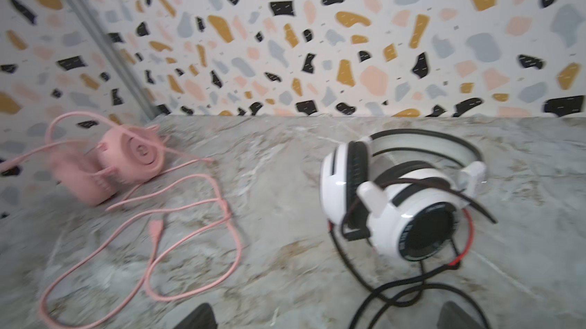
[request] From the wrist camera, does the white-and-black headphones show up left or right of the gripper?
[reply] Pretty sure it's right.
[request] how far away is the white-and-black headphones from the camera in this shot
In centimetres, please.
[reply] Somewhere near 20 cm.
